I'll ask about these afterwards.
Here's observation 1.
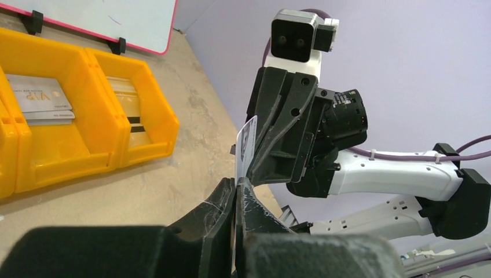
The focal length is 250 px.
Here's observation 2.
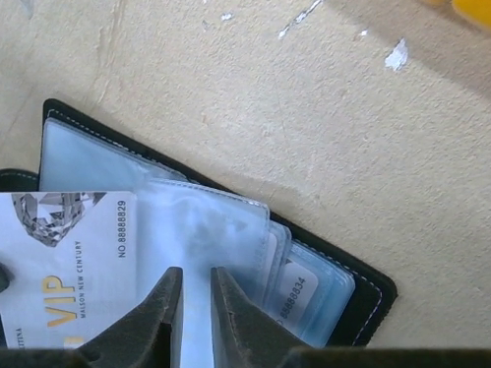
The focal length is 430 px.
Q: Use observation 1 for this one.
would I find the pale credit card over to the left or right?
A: left
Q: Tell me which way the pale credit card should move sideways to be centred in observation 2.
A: right
